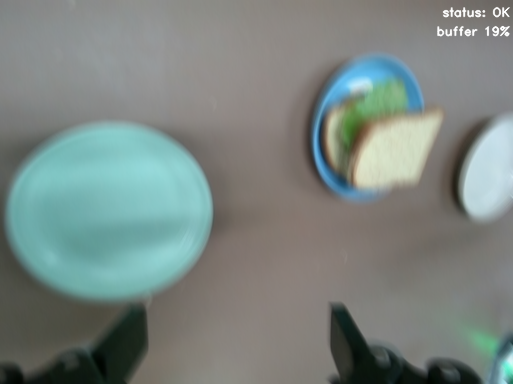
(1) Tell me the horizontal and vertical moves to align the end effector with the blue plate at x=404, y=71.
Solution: Right 0.220 m / up 0.216 m
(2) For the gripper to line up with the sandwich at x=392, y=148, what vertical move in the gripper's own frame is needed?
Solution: Up 0.103 m
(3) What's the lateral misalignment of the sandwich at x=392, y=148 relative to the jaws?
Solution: Right 0.191 m
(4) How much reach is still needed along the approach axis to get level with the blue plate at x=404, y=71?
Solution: 0.303 m
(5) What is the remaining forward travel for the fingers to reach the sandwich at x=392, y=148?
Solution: 0.267 m
